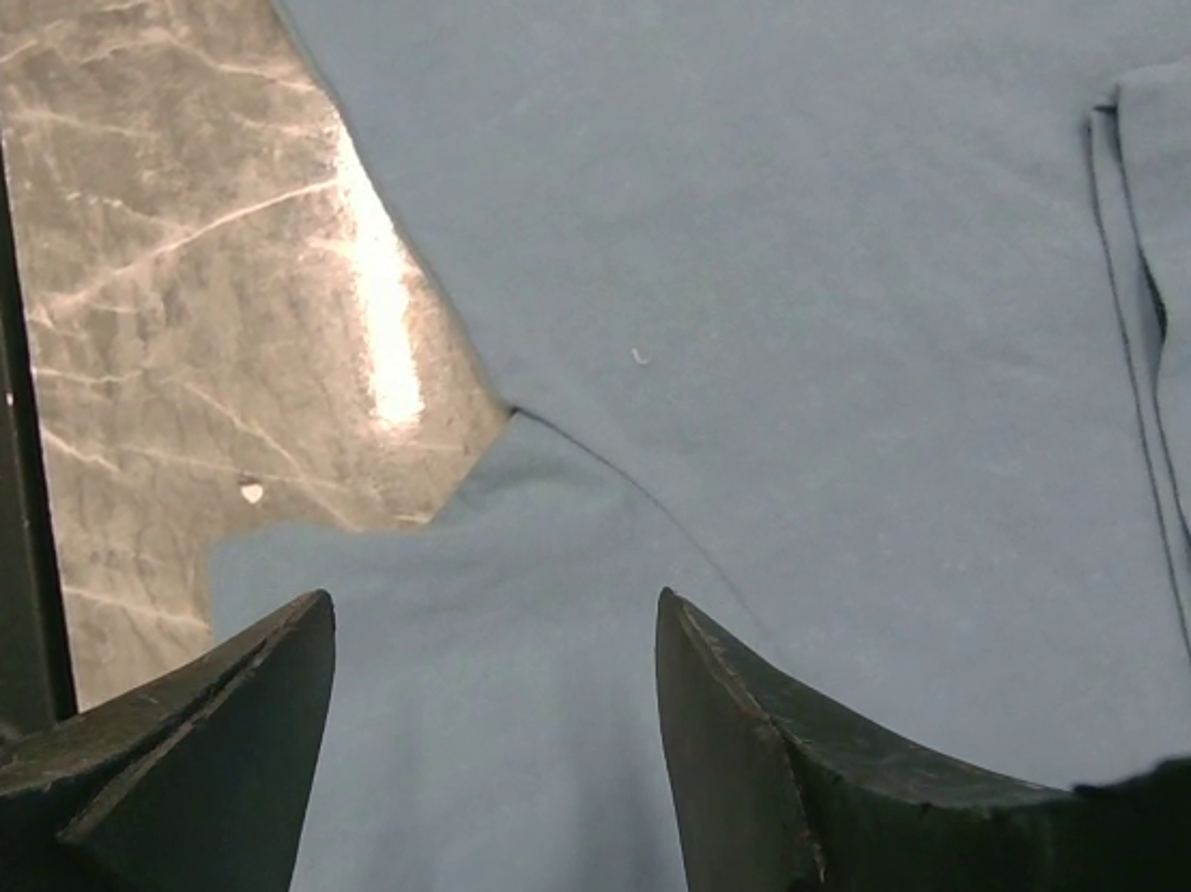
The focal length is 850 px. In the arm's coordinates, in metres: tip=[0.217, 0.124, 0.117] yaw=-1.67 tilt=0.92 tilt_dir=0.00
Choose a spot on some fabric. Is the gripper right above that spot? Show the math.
Fabric: at (811, 327)
Where the gripper would land: (553, 585)
Gap right in the image ≈ 0.076 m
Gap up in the image ≈ 0.076 m
Image right, in the arm's axes = (cos(yaw), sin(yaw)) = (cos(-1.67), sin(-1.67)) = (-0.099, -0.995)
Image up, in the arm's axes = (-sin(yaw), cos(yaw)) = (0.995, -0.099)
Move = gap right × image right + gap up × image up = 0.076 × (-0.099, -0.995) + 0.076 × (0.995, -0.099) = (0.068, -0.083) m
Target = tip + move = (0.217, 0.124) + (0.068, -0.083) = (0.285, 0.041) m
Length of the move = √(0.068² + (-0.083)²) = 0.107 m
Lined up (within 0.02 m)? 0.107 ≥ 0.02, so no
